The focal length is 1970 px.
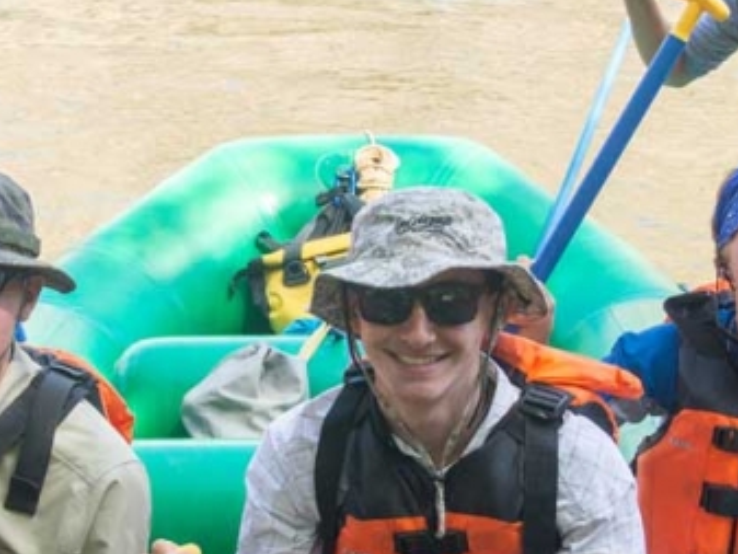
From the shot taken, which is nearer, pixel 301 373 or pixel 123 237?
pixel 301 373

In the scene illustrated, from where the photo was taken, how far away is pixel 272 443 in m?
2.19

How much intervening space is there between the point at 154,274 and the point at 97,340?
383 mm

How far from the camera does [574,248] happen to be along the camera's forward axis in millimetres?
4136

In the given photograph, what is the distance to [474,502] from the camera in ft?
7.01

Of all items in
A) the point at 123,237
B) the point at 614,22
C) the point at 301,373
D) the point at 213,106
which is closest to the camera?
the point at 301,373

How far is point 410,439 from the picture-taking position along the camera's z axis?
216 cm

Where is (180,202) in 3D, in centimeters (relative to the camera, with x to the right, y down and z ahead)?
(-43, -17, 450)

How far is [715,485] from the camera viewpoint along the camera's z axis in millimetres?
2505

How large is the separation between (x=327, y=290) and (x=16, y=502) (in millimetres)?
405

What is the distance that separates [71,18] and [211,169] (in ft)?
20.6

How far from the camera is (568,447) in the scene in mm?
2123

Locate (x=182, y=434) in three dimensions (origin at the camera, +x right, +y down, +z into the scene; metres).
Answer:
(-0.33, 0.28, 3.54)

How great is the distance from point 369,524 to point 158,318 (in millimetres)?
2039

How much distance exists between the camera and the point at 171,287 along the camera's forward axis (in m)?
4.24

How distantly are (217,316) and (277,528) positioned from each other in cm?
225

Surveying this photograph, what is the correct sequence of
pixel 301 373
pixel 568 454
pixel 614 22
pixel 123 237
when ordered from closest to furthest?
pixel 568 454, pixel 301 373, pixel 123 237, pixel 614 22

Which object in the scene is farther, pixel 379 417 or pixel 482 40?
pixel 482 40

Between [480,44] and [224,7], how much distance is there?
1700 millimetres

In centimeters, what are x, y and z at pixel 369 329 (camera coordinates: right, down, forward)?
(0, 6, 207)

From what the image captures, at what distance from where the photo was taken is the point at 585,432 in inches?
84.3

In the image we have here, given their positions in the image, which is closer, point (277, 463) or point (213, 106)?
point (277, 463)

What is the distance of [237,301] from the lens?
14.6ft
